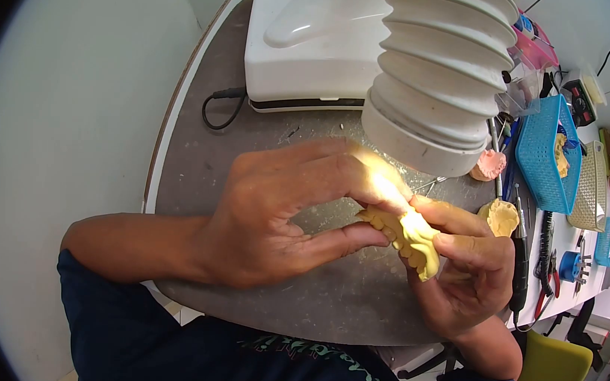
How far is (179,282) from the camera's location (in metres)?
0.20

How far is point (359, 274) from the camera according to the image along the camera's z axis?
0.20m

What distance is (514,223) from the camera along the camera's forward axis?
180mm

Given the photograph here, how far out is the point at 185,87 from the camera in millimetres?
206

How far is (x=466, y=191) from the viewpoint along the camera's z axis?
206 mm

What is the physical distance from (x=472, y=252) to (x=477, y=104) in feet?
0.25

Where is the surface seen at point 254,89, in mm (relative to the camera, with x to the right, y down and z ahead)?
(-39, -77, 160)

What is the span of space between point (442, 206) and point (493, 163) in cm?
15.8

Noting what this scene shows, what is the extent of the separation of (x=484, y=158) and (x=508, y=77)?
14.5 cm

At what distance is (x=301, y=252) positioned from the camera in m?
0.12

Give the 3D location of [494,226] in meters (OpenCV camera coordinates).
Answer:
(0.218, 0.041, 0.196)

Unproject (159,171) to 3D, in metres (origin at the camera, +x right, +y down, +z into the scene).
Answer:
(-0.150, -0.020, 0.200)

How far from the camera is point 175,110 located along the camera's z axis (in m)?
0.21

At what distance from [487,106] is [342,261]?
0.569ft

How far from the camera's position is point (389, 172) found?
11.0 centimetres

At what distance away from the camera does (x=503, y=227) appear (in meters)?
0.19

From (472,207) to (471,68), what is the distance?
0.692ft
